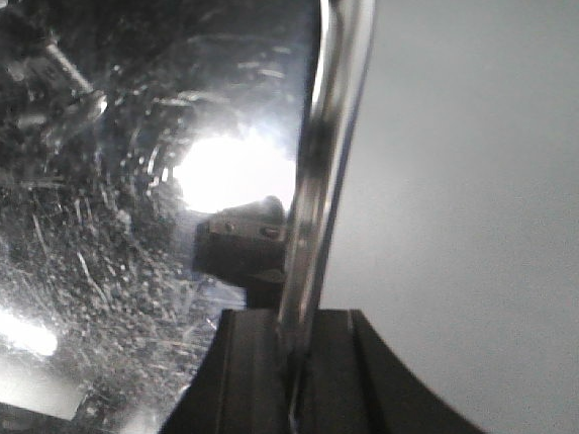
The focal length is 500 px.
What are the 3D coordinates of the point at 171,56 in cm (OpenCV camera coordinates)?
(-3.8, -5.2, 16.0)

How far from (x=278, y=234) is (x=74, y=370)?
0.288ft

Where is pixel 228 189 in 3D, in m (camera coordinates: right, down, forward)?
(-0.020, -0.009, 0.167)

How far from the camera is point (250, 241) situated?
6.38 inches

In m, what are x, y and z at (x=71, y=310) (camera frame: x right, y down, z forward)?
(-0.075, 0.032, 0.172)

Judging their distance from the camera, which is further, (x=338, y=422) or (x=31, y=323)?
(x=31, y=323)

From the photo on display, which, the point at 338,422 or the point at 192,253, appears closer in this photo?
the point at 338,422

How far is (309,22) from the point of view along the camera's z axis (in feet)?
0.515

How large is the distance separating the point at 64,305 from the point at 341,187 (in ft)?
0.379

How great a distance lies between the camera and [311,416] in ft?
0.284

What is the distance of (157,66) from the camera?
0.161 m

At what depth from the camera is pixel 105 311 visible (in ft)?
0.561

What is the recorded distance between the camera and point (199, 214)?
166 millimetres

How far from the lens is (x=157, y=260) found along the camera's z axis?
0.168 m

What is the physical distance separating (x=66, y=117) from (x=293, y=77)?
79mm

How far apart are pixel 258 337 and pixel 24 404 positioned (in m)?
0.125

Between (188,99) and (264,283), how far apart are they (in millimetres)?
65

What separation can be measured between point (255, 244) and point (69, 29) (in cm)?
9.2

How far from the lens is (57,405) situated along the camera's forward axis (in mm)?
180

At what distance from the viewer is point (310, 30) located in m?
0.157
